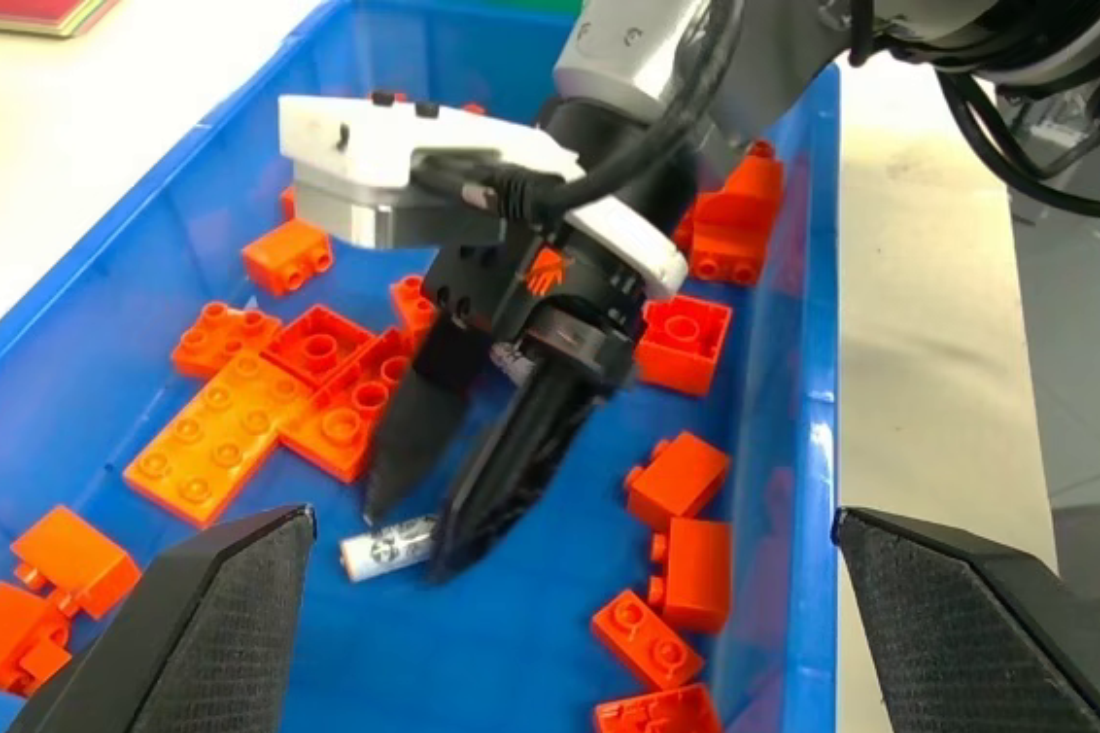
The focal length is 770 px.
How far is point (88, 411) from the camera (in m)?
0.24
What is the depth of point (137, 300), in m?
0.25
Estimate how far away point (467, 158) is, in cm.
16.8
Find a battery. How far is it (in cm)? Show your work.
Location: (379, 553)
Endpoints: (342, 564), (433, 535)
Size in the image = √((433 − 342)² + (564 − 535)²) = 96 px
Real size ≈ 2.8 cm
Distance from the camera = focal length × real size ÷ size in the image = 770 × 2.8 ÷ 96 = 22.5 cm
